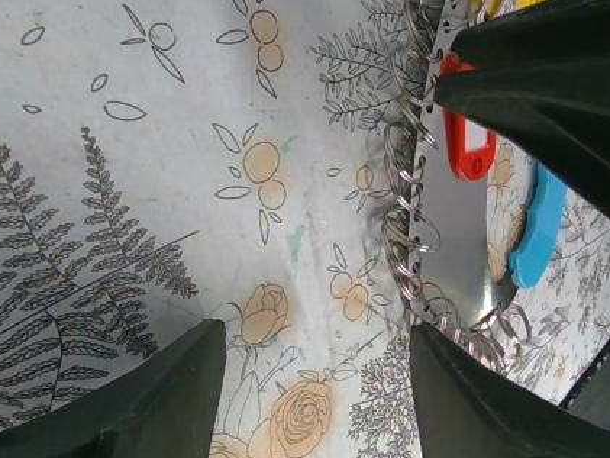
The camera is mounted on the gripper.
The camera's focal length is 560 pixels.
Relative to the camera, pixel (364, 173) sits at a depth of 188 millimeters.
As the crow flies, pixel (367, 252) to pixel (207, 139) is 71 millimeters.
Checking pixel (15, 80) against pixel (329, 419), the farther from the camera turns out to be pixel (329, 419).
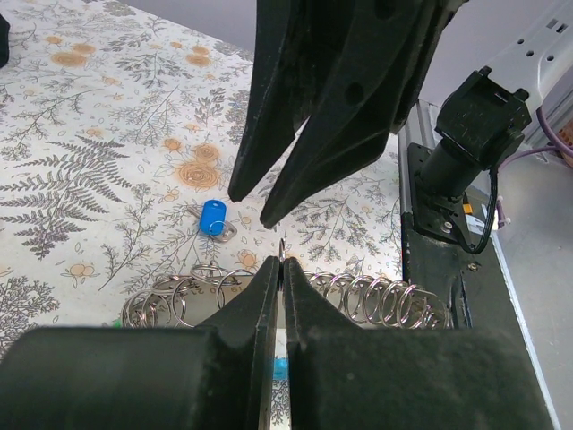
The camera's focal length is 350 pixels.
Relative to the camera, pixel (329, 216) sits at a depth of 383 millimeters.
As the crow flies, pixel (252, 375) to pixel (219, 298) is 232 millimeters.
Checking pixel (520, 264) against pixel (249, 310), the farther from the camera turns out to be pixel (520, 264).
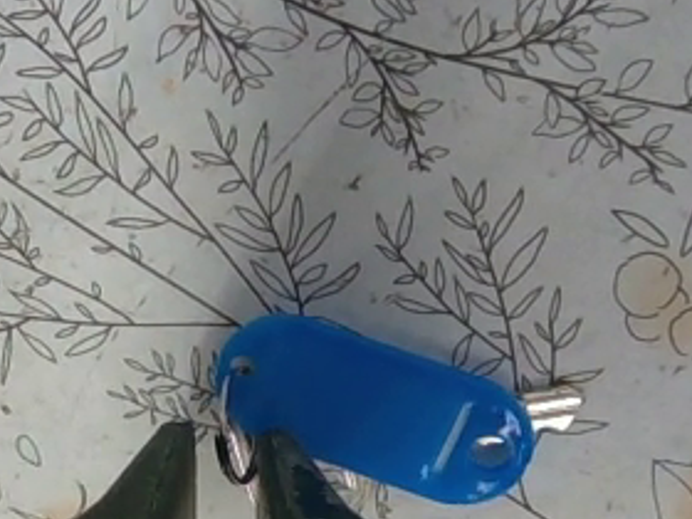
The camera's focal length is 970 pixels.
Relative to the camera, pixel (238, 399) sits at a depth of 144 millimeters.
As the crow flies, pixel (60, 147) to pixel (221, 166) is 24 millimeters.
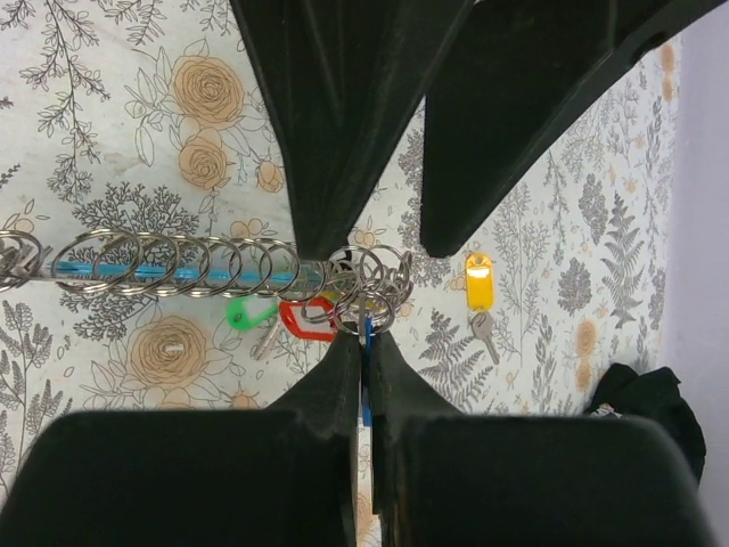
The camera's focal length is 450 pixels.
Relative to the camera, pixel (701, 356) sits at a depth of 558 millimeters.
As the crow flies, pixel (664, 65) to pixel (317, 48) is 640 millimeters.
